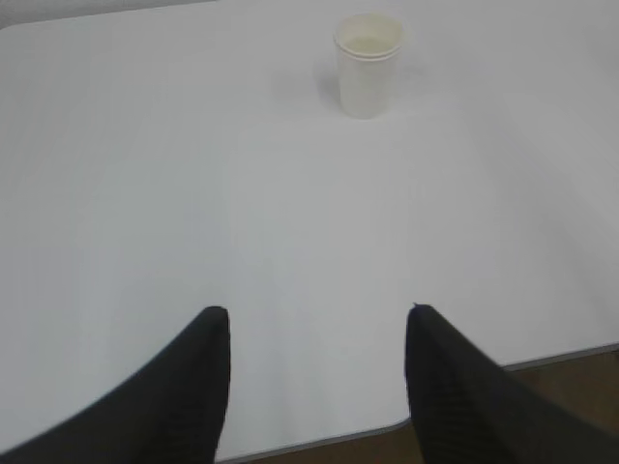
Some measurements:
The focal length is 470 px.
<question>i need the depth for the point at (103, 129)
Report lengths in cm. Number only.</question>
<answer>51.1</answer>
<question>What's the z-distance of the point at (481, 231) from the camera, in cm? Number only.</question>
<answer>41.4</answer>
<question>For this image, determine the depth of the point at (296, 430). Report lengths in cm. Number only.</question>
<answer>32.1</answer>
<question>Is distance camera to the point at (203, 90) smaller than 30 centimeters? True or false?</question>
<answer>false</answer>
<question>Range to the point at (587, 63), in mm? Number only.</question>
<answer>550</answer>
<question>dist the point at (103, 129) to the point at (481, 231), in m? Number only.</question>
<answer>0.395</answer>
